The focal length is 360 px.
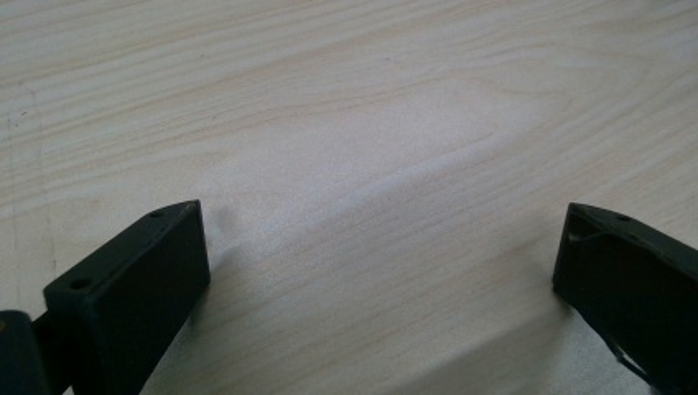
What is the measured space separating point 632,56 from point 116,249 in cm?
22.3

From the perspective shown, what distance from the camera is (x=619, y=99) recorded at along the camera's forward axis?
0.523ft

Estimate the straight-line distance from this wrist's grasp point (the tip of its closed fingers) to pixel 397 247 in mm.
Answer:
19

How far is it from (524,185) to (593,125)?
0.152ft

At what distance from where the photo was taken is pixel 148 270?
7.8 centimetres

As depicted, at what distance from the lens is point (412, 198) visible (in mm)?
136

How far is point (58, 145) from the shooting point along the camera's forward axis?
0.456ft

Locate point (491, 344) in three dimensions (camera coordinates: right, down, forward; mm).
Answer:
(46, 48, 116)

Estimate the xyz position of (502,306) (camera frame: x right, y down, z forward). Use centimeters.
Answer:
(5.2, 3.7, 12.1)

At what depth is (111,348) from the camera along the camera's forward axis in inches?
2.65

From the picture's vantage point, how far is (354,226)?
0.131 meters

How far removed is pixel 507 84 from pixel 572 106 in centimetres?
2.9

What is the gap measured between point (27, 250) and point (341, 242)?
0.353ft

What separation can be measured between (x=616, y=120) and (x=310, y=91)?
0.134 m

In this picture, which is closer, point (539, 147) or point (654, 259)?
point (654, 259)

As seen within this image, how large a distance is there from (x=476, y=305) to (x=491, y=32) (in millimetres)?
131

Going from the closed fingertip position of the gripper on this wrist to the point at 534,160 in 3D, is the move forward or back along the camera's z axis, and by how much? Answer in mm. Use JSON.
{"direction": "forward", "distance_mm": 31}

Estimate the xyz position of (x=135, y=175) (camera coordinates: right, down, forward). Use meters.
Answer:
(-0.081, -0.009, 0.135)

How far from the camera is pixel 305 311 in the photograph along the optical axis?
0.118 meters

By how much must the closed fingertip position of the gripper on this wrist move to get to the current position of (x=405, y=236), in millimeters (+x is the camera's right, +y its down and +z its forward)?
(11, 6, 16)

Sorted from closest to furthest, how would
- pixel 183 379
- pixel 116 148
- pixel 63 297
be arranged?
pixel 63 297 < pixel 183 379 < pixel 116 148

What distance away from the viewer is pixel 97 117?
5.70 inches

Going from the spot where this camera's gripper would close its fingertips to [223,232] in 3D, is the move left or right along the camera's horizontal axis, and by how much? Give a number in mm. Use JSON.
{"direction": "left", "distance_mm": 55}

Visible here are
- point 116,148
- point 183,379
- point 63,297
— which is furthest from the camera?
point 116,148

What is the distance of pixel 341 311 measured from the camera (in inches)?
4.67

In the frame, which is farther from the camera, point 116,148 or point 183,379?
point 116,148

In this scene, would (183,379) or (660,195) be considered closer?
(183,379)
